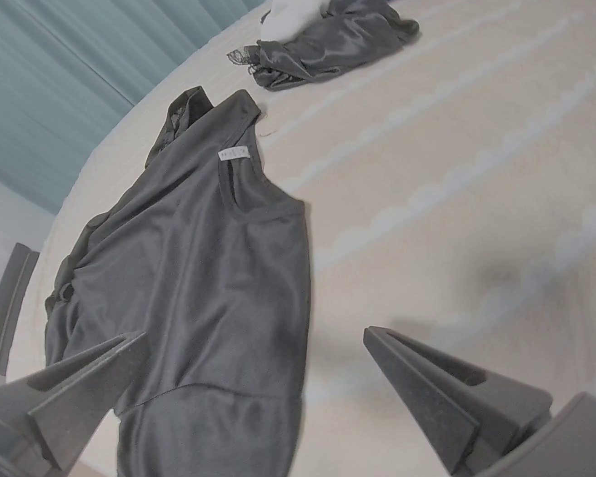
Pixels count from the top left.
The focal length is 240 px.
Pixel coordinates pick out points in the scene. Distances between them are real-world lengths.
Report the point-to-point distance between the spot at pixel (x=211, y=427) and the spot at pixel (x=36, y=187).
Just about 270.1 cm.

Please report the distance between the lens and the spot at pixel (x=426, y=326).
11.8 cm, roughly.

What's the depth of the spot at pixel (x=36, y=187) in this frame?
Estimated at 132.0 cm.

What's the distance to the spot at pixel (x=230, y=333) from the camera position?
The depth is 15.9 cm.

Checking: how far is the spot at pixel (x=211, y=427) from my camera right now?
It's about 12.8 cm away.

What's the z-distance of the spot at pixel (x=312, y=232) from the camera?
17.3 cm.

